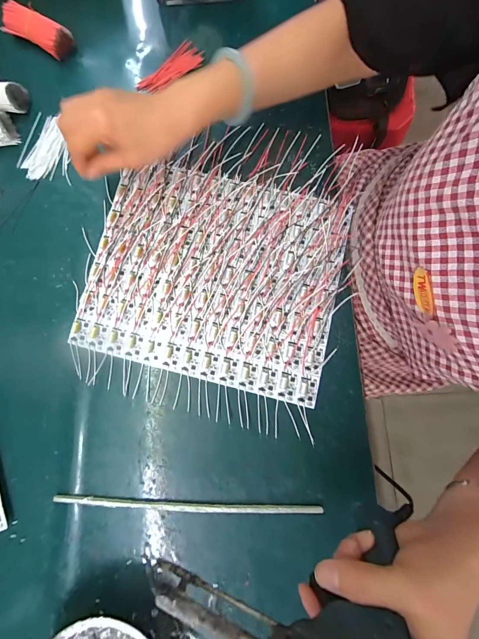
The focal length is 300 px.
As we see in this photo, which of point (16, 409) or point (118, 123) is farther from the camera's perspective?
point (16, 409)

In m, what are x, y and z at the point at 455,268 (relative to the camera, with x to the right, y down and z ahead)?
(0.167, -0.043, 0.247)

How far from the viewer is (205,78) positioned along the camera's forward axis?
0.26 meters

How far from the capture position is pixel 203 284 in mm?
350

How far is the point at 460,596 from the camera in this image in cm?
22.6

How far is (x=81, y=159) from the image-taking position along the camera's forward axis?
10.92 inches

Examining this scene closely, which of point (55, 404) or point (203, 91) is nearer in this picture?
point (203, 91)

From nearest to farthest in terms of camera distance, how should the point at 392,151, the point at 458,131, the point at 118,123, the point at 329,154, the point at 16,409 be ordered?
the point at 458,131, the point at 118,123, the point at 16,409, the point at 329,154, the point at 392,151

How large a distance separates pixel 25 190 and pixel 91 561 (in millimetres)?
428

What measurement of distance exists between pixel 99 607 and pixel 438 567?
319mm

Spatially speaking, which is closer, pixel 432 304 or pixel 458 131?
pixel 458 131

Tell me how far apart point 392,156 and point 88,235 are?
43.6 cm

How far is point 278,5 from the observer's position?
0.38 m

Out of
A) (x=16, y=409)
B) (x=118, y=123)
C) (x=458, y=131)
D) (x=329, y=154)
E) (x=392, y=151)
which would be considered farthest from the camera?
(x=392, y=151)

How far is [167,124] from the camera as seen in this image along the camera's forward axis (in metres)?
0.26

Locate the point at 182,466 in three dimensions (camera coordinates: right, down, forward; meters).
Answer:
(-0.067, 0.157, 0.352)

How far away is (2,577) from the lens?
12.83 inches

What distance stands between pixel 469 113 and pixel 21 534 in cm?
55.2

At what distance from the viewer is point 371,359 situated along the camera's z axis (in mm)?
445

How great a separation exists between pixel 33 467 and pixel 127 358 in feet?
0.50

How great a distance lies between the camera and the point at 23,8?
31.3cm

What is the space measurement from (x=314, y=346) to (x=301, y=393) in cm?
5.5

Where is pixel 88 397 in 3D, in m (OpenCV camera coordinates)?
(-0.173, 0.083, 0.342)
